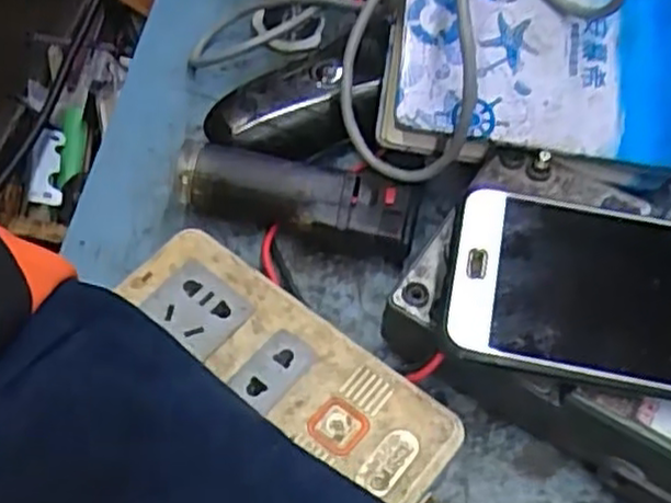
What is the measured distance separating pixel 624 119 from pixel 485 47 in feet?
0.231

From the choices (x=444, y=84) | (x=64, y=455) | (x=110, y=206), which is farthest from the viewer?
(x=110, y=206)

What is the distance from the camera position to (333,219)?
1.175ft

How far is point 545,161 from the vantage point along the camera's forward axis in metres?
0.358

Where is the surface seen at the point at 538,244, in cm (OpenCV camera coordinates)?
(7.9, -0.2, 31.8)

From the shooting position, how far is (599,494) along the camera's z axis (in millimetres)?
318

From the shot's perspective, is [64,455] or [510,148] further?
[510,148]

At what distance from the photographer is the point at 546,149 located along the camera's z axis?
1.171 ft

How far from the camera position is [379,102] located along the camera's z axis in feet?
1.270

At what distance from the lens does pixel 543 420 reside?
0.313 m

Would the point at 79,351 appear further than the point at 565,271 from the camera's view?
No

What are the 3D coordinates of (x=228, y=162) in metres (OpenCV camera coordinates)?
(-0.050, -0.040, 0.365)

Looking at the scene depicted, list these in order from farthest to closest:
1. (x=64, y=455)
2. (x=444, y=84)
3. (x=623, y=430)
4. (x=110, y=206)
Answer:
1. (x=110, y=206)
2. (x=444, y=84)
3. (x=623, y=430)
4. (x=64, y=455)

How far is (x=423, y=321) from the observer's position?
31.8cm

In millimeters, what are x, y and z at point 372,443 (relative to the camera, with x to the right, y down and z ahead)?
(13, 71, 290)

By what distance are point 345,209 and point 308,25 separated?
13.5 centimetres

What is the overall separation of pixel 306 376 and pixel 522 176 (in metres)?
0.138

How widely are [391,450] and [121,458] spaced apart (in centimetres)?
11.1

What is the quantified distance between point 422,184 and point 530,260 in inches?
3.31

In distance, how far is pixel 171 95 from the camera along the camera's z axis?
437mm

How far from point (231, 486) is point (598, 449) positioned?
0.520ft

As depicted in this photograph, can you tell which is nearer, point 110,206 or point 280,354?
point 280,354

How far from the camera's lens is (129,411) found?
8.55 inches
